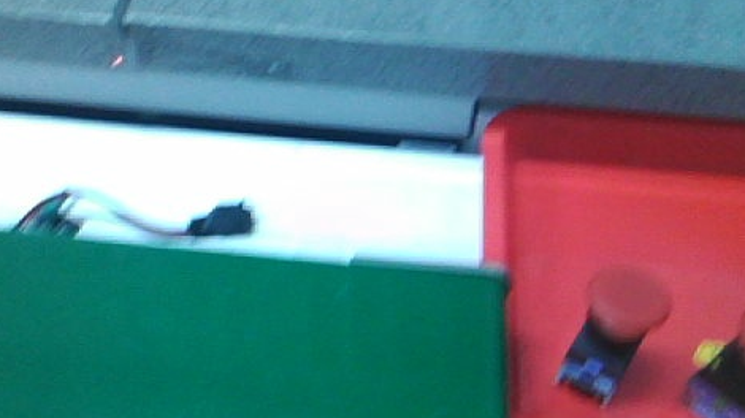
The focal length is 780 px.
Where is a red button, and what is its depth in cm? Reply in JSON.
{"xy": [628, 300], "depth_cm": 37.0}
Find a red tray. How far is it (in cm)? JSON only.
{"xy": [709, 205], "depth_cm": 50.3}
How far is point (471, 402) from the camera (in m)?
0.349
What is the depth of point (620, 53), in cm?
44.9
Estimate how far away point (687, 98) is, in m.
0.462
